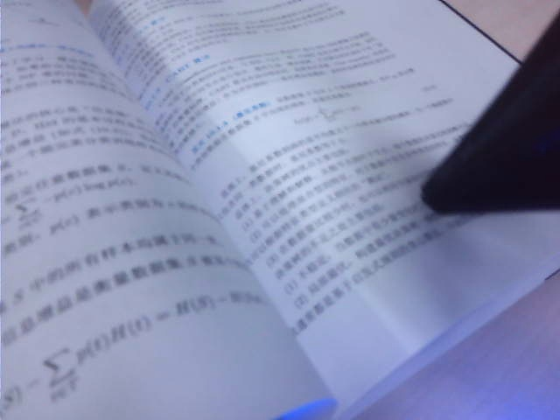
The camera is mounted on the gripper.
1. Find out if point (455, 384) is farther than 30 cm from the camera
no
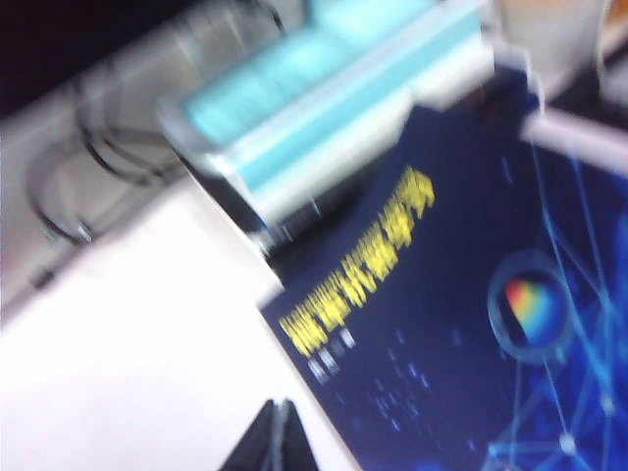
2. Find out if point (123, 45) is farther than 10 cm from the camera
yes
